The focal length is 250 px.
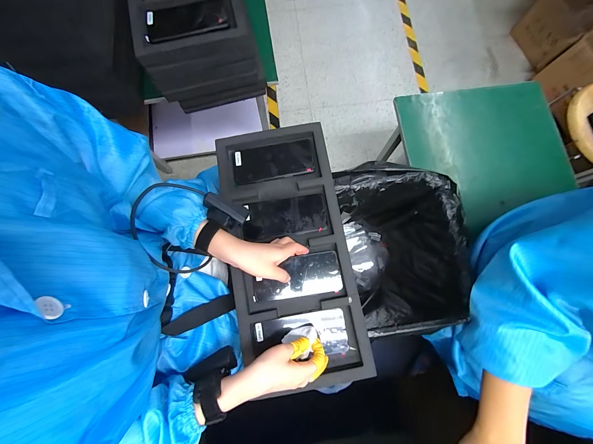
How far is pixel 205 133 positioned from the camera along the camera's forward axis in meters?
1.077

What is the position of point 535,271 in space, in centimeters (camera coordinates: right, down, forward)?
(27.7, 5.7, 29.0)

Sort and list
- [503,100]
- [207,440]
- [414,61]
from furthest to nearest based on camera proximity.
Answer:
1. [414,61]
2. [207,440]
3. [503,100]

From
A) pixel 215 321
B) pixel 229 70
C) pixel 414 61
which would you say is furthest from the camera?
pixel 414 61

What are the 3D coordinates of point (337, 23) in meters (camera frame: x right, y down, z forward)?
(0.219, -1.075, 1.357)

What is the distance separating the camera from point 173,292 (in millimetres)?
432

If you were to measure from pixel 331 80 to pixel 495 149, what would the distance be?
841mm

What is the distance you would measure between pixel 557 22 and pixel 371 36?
777 millimetres

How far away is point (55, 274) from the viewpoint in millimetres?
209

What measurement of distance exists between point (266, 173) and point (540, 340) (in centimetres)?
47.8

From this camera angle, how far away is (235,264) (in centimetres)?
38.2

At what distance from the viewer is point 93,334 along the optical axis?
22.3cm

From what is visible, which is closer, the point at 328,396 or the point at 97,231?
the point at 97,231

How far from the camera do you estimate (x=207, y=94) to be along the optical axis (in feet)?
1.984

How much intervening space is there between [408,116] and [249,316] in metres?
0.624

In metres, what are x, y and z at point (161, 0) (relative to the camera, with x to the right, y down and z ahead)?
(-0.283, -0.464, 0.524)

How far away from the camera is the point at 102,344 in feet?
0.759

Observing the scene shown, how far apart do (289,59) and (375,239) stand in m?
1.045

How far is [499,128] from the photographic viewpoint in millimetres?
673

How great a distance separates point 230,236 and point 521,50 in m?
1.690

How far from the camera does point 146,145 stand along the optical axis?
1.188 feet

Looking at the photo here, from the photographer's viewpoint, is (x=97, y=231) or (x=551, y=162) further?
(x=551, y=162)

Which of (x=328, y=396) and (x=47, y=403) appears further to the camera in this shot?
(x=328, y=396)
